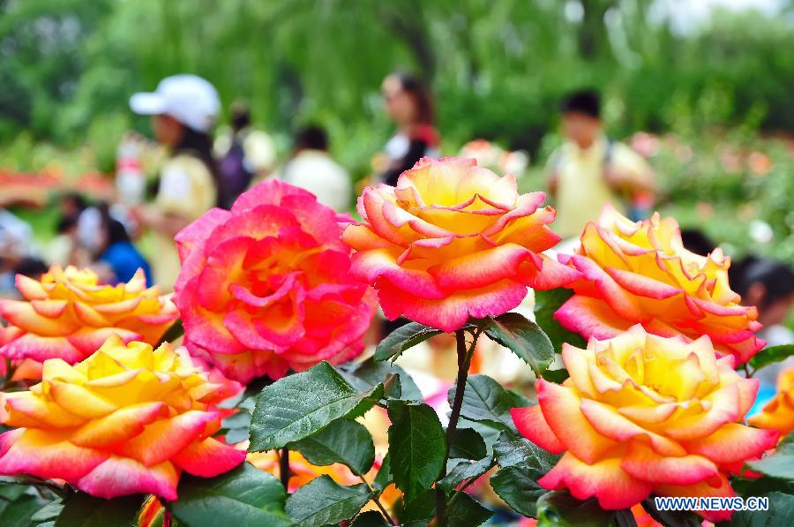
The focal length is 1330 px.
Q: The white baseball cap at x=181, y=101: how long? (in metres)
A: 0.25 metres.
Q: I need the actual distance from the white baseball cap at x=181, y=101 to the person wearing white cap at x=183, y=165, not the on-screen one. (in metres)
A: 0.18 metres.
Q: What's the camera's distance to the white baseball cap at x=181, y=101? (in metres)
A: 3.69 metres.
